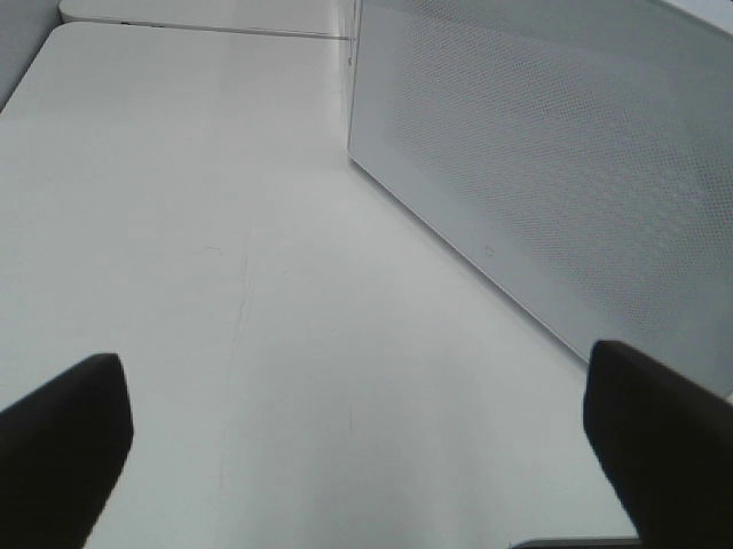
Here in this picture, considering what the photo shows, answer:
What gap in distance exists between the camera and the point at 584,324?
0.40 meters

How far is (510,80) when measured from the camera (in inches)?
14.15

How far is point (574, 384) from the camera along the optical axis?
1.370 feet

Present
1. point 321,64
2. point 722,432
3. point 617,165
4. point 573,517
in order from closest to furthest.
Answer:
1. point 722,432
2. point 617,165
3. point 573,517
4. point 321,64

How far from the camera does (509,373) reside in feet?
1.37

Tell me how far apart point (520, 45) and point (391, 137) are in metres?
0.16

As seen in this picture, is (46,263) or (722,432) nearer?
(722,432)

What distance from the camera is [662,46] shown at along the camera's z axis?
279 millimetres

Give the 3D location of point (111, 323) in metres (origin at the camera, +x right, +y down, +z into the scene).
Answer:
(-0.187, 0.054, 0.421)

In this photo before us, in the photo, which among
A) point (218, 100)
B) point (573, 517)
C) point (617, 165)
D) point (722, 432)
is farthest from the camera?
point (218, 100)

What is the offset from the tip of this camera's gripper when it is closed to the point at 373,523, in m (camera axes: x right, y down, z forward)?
(0.006, 0.134, 0.224)

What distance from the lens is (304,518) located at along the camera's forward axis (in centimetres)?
34.3

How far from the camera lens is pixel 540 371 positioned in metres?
0.42

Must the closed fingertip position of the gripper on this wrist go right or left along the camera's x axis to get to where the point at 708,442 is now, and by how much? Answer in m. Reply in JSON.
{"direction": "right", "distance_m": 0.051}

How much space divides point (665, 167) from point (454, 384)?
0.20 metres

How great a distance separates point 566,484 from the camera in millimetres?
370

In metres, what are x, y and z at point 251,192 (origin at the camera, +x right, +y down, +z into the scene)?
(-0.104, -0.052, 0.520)

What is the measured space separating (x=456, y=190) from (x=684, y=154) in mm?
179

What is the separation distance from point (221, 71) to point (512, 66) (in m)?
0.39

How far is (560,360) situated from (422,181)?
0.18m

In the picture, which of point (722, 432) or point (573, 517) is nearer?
point (722, 432)

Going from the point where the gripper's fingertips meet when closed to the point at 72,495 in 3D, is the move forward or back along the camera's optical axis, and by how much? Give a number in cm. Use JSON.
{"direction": "back", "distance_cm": 2.2}

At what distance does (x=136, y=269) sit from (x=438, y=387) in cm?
25.4

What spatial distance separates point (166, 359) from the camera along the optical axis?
1.328 ft

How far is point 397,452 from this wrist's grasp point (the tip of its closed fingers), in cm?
27.4

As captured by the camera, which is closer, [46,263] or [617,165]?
[617,165]

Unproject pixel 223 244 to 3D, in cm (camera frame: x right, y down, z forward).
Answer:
(-11.9, -0.5, 47.9)
